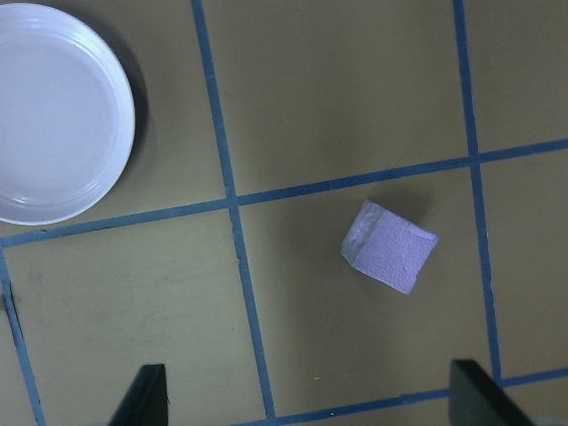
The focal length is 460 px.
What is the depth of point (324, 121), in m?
0.447
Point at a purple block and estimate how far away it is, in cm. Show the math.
Location: (384, 247)
Endpoints: (351, 228), (422, 266)
Apparent size = √((422 - 351)² + (266 - 228)²) = 81 px
Actual size ≈ 7.5 cm
Distance = focal length · actual size / apparent size = 460 · 7.5 / 81 = 42.6 cm
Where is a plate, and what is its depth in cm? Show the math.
Location: (39, 111)
Endpoints: (39, 5), (39, 224)
Apparent size = 224 - 5 = 219 px
Actual size ≈ 19.9 cm
Distance = focal length · actual size / apparent size = 460 · 19.9 / 219 = 41.8 cm
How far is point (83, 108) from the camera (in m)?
0.442
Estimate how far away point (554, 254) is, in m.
0.465
